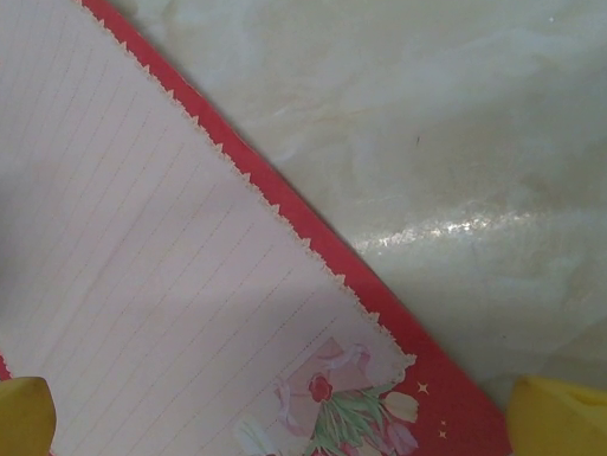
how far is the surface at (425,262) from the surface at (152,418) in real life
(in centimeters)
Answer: 11.5 cm
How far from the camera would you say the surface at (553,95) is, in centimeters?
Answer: 10.1 cm
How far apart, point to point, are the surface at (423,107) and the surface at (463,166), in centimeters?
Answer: 1.7 cm
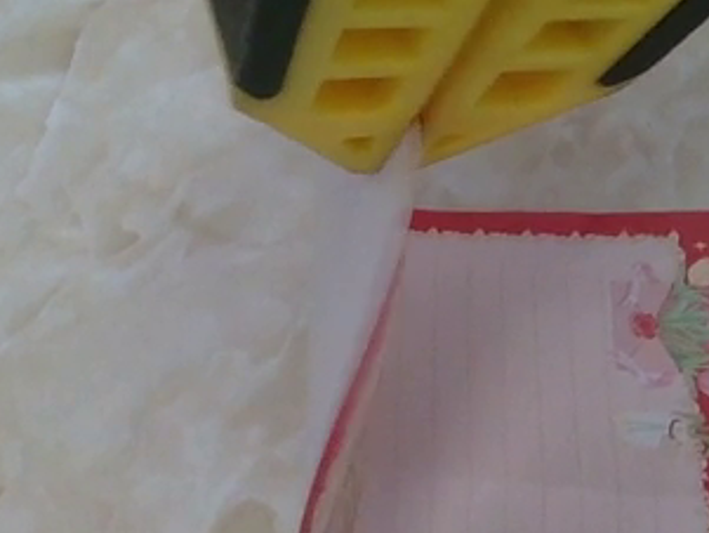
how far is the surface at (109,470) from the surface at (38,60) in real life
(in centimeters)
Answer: 15.3 cm
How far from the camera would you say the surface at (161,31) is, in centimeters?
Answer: 32.2 cm
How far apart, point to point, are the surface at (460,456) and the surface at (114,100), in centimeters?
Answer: 16.6 cm
